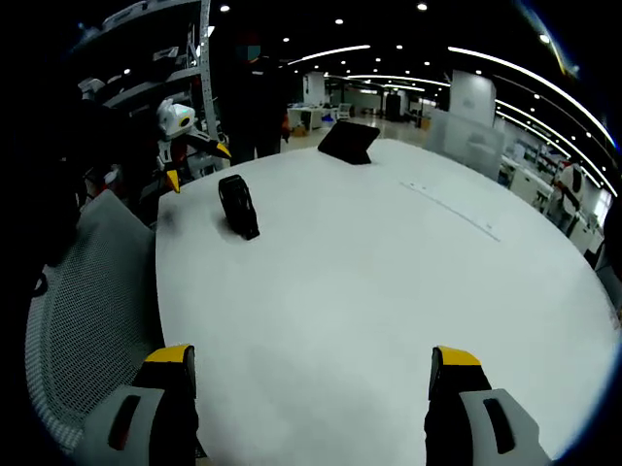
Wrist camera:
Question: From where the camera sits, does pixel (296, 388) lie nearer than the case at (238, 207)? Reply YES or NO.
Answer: YES.

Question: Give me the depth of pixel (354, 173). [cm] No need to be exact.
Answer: 48 cm.

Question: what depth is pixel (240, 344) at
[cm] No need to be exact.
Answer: Pixel (240, 344) sits about 18 cm away.

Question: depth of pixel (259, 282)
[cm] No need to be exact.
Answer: Estimated at 24 cm.

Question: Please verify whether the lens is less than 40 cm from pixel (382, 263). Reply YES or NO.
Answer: YES.

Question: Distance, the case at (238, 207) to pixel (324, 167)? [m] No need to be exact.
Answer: Best guess: 0.29 m.

